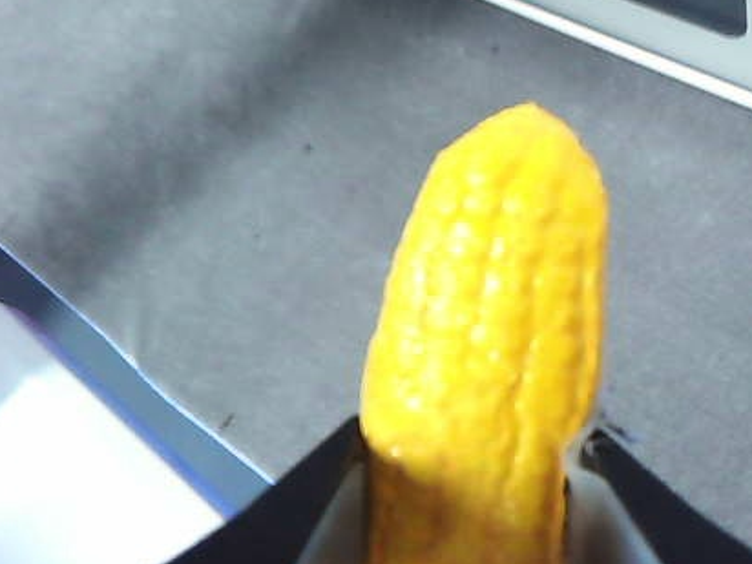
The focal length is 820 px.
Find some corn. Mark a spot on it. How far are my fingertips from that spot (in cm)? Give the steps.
Where the fingertips would meet: at (470, 436), depth ≈ 13.4 cm
Corn: at (482, 355), depth ≈ 11.2 cm
Forward = object depth - fingertip depth = 11.2 - 13.4 = -2.2 cm
Right of the fingertips ≈ 0.2 cm
Down from the fingertips ≈ -1.5 cm
Straight-line distance = √(forward² + right² + down²) = √((-2.2)² + 0.2² + (-1.5)²) = 2.7 cm
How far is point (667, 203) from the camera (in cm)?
40.1
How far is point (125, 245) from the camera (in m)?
0.501
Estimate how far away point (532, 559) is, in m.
0.115
